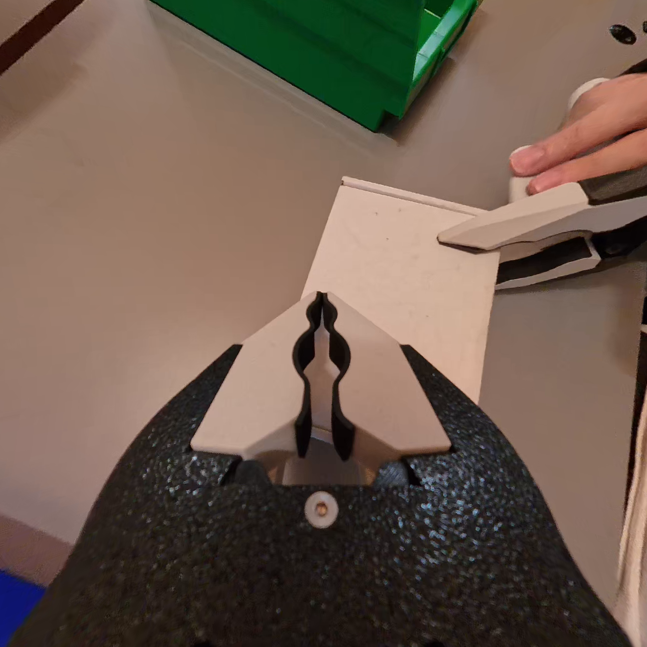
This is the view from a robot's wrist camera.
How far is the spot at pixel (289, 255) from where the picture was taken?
216mm.
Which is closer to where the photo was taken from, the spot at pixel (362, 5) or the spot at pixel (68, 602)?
The spot at pixel (68, 602).
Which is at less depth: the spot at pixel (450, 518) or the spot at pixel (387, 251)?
The spot at pixel (450, 518).
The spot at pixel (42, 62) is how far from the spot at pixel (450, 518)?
411mm.
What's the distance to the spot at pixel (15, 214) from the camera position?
198mm.
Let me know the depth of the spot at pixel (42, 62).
232mm.
